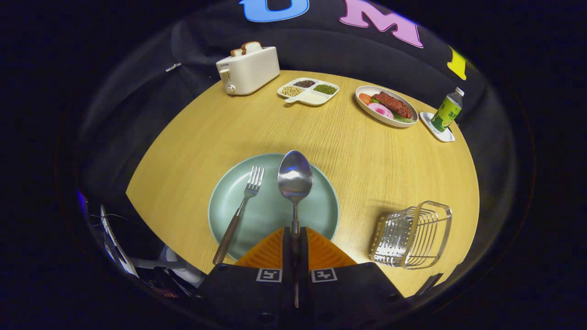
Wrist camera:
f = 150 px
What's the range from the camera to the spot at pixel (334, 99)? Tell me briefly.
The spot at pixel (334, 99) has a depth from the camera of 387 mm.
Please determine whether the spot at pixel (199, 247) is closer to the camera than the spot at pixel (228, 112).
yes
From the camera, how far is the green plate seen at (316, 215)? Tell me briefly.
Looking through the camera, the green plate seen at (316, 215) is about 223 mm away.
